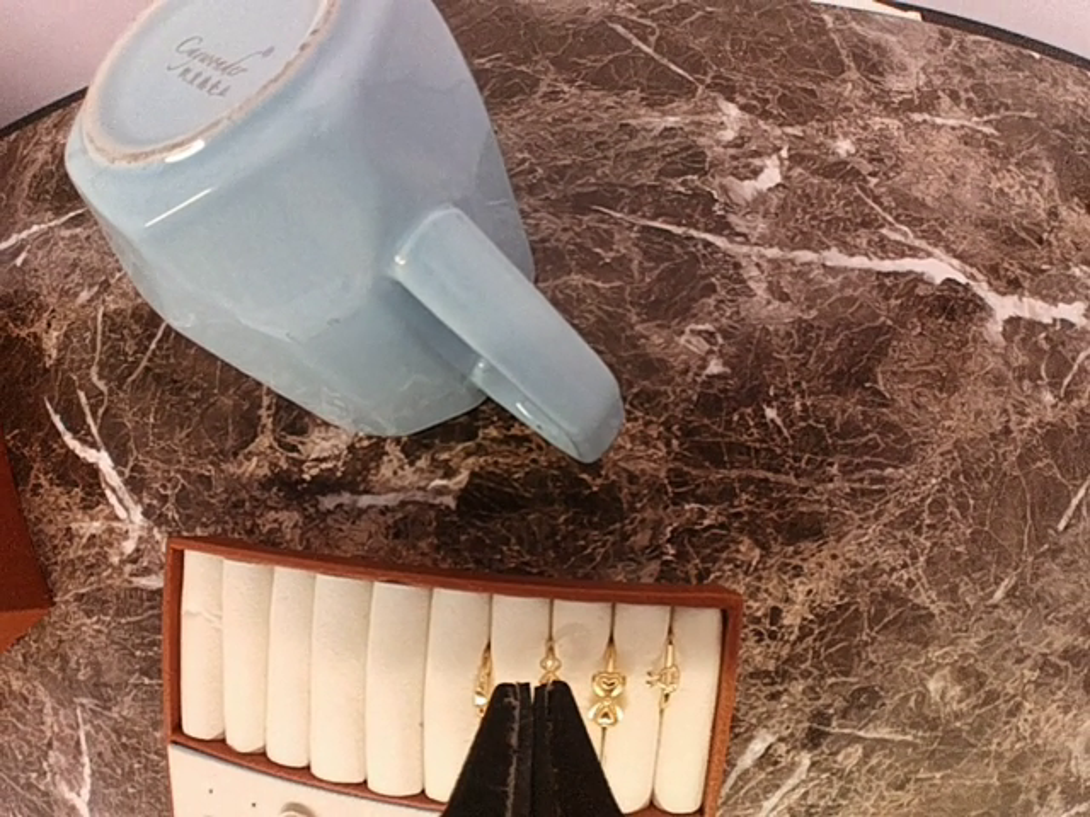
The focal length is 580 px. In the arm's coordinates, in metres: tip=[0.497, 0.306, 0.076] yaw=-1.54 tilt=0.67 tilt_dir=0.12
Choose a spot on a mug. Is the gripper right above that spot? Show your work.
Mug: pixel (285, 162)
Where the gripper would land: (543, 663)
Offset right in the image ~ -0.027 m
Offset up in the image ~ 0.075 m
Image right, in the arm's axes = (cos(yaw), sin(yaw)) = (cos(-1.54), sin(-1.54)) = (0.031, -1.000)
Image up, in the arm's axes = (-sin(yaw), cos(yaw)) = (1.000, 0.031)
Move = offset right * image right + offset up * image up = -0.027 * (0.031, -1.000) + 0.075 * (1.000, 0.031) = (0.074, 0.029) m
New position = tip + move = (0.497, 0.306) + (0.074, 0.029) = (0.571, 0.335) m
Distance to move = sqrt(0.074**2 + 0.029**2) = 0.079 m
Lined up (within 0.02 m)? 0.079 >= 0.02, so no
